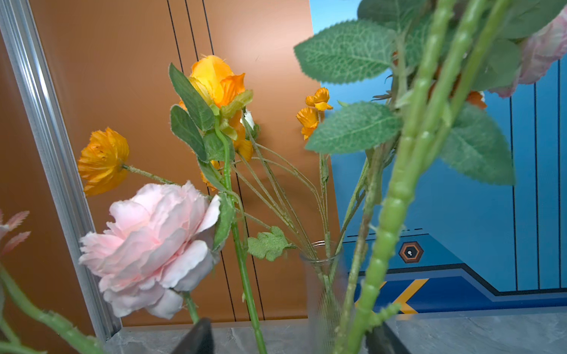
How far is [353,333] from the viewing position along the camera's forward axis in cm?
8.9

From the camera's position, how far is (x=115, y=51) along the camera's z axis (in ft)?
1.841

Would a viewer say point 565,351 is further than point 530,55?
Yes

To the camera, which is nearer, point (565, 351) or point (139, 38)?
point (565, 351)

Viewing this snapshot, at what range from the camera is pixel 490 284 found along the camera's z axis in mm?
488

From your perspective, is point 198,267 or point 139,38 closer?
point 198,267

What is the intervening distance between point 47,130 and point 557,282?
1095mm

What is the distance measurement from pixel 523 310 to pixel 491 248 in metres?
0.111

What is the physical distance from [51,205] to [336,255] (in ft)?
2.119

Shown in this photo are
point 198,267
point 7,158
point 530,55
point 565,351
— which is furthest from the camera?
point 7,158

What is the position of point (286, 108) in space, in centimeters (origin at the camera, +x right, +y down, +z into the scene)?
(0.7, -12.8, 51.3)

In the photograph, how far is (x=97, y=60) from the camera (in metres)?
0.572

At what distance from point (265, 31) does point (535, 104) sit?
1.639 feet

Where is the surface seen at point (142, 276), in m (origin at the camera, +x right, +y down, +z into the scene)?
(-0.067, 0.045, 0.122)

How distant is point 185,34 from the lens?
0.528 m

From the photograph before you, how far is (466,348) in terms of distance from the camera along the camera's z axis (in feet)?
1.303

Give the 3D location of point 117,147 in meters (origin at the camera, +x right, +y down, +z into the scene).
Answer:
(-0.157, -0.026, 0.247)

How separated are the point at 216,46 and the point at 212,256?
0.486m

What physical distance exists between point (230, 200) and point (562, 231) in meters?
0.626

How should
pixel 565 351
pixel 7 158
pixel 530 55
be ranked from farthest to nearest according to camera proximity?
pixel 7 158 → pixel 565 351 → pixel 530 55

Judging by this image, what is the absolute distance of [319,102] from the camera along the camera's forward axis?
1.431ft

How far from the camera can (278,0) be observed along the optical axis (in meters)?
0.486

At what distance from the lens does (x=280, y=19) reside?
49.0 centimetres
